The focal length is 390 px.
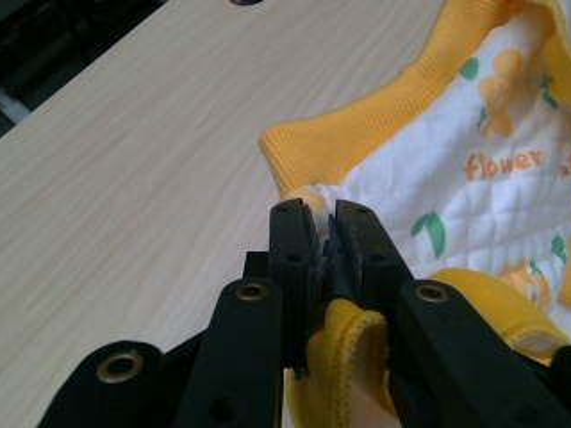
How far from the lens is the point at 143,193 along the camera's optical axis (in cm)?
29.6

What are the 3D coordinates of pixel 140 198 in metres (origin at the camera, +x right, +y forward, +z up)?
(-0.110, 0.293, 0.011)

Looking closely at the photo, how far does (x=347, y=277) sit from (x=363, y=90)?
25.1cm

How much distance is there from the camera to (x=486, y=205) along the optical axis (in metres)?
0.135

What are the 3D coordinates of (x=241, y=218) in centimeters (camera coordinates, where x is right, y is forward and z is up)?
(-3.0, 26.7, -0.3)

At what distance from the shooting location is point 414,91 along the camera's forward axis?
0.121 meters

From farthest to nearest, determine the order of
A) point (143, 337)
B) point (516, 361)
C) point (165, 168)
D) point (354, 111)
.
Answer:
point (165, 168), point (143, 337), point (354, 111), point (516, 361)

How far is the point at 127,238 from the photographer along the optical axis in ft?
0.910

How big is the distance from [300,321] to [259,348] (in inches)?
0.91

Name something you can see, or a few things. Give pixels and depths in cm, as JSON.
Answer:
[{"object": "garment", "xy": [479, 191], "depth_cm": 13.2}]

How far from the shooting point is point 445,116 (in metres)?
0.115

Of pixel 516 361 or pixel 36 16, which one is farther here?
pixel 36 16

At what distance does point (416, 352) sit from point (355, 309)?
1.7 centimetres

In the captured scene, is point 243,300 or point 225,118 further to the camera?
point 225,118

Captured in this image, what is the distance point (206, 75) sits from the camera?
353mm

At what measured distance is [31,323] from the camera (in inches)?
10.10

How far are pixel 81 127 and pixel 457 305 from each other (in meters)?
0.368

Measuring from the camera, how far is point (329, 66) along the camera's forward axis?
0.327 m
